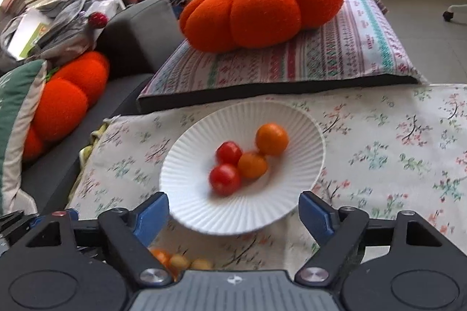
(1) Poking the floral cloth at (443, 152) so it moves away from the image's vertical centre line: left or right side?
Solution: left
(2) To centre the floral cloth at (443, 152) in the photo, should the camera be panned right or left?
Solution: right
